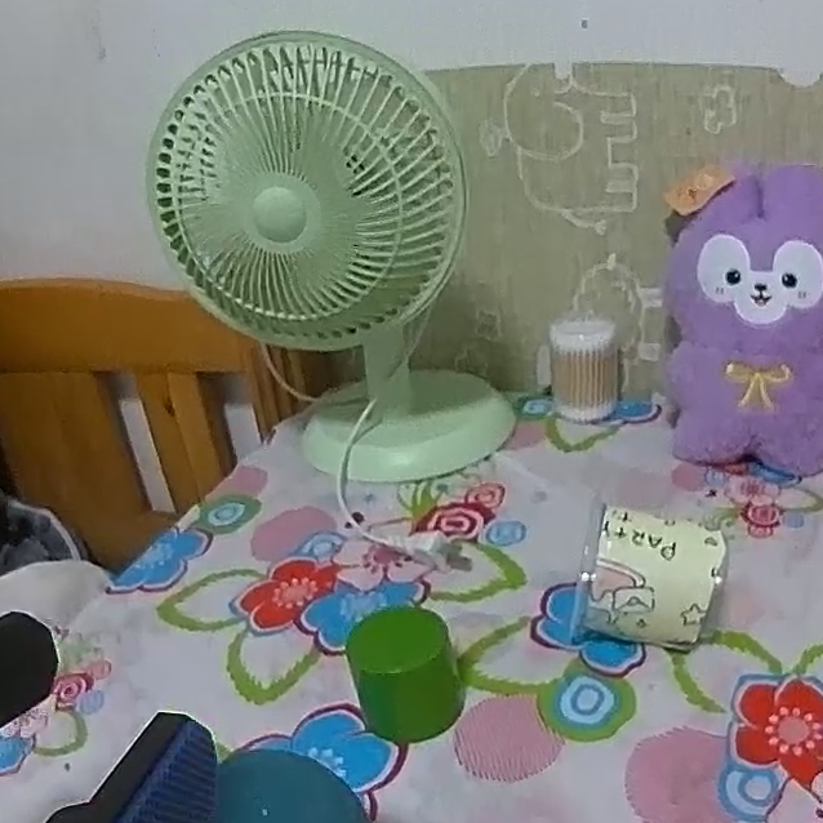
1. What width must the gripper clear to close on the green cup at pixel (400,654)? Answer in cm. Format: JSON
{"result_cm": 4.7}
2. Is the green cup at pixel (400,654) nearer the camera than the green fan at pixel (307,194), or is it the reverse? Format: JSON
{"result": "green cup"}
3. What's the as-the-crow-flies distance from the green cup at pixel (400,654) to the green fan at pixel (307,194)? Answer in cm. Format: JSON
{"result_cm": 27.2}
